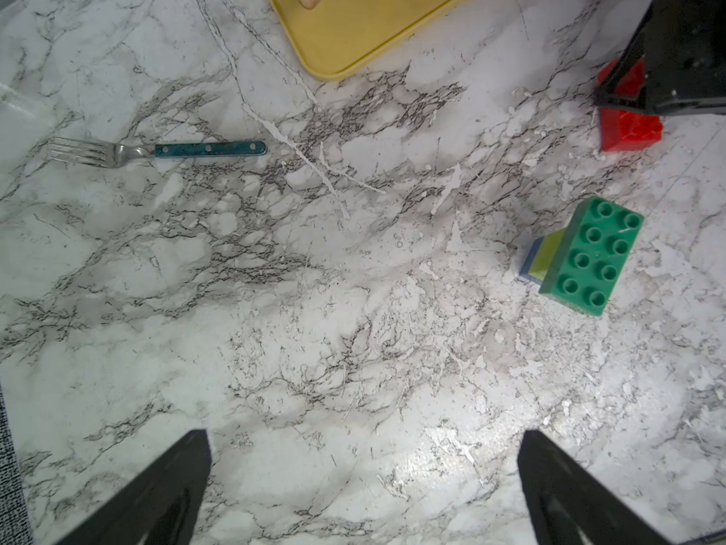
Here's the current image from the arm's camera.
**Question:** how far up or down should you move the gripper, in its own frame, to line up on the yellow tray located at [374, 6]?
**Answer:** 6.1 inches up

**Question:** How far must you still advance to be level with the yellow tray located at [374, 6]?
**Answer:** about 12.0 inches

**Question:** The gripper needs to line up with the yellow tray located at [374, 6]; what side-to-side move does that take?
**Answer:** 0.6 inches to the right

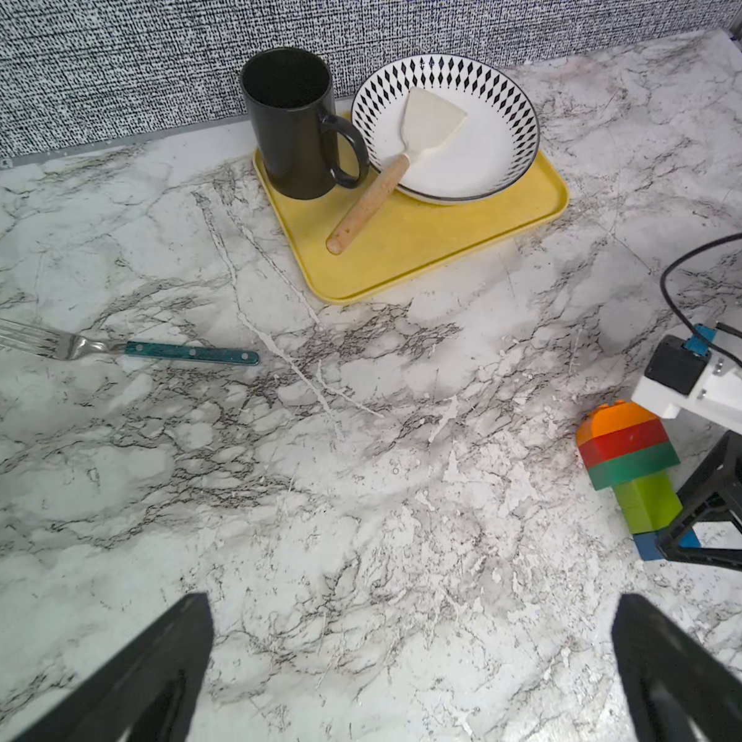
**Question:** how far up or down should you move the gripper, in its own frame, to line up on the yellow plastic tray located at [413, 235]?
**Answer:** 0.7 inches up

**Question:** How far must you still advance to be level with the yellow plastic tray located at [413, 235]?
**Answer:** about 15.1 inches

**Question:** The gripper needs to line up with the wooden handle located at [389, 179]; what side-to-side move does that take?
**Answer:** 0.5 inches to the left

